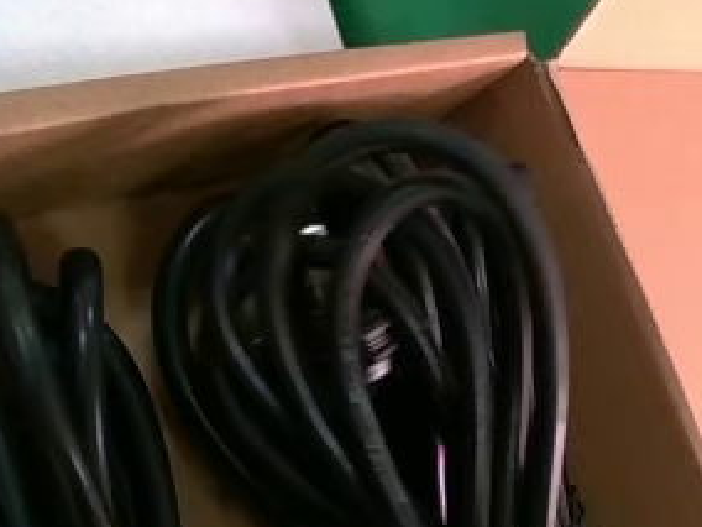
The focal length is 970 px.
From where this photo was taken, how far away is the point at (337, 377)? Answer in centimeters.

15.8

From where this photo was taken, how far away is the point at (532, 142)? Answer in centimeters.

23.2

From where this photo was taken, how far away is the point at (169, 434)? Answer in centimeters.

19.4

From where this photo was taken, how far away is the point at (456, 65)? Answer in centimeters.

21.1

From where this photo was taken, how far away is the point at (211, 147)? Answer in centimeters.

19.4

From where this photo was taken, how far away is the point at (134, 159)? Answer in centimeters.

18.5

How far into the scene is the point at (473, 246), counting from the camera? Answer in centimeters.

17.3

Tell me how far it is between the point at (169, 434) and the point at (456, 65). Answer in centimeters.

9.7

